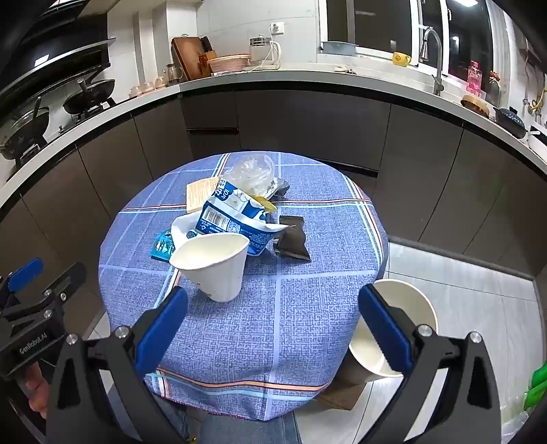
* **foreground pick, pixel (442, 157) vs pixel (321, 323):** Pixel (321, 323).
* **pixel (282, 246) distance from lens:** 0.29 m.
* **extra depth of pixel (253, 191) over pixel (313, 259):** 0.05 m.
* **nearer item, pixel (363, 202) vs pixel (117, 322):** Pixel (117, 322).
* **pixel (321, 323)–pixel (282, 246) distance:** 0.12 m.
